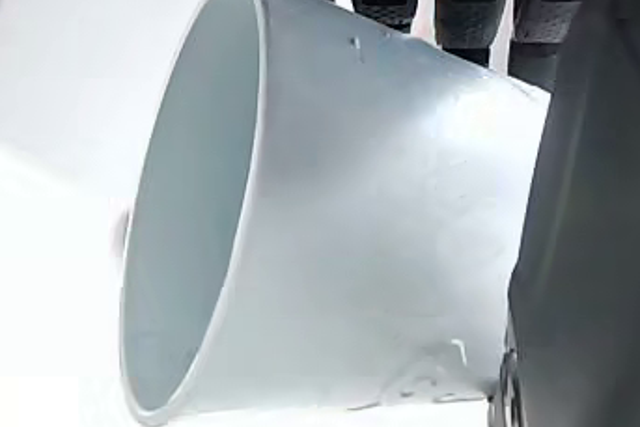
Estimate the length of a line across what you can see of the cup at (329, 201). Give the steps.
True size ~ 6.0 cm
Opposite edges: (290, 405), (365, 18)
Size in the image = sqrt((365 - 290)**2 + (405 - 18)**2) = 394 px
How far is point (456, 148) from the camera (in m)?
0.088
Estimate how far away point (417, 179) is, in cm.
8.3
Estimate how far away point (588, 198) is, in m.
0.060
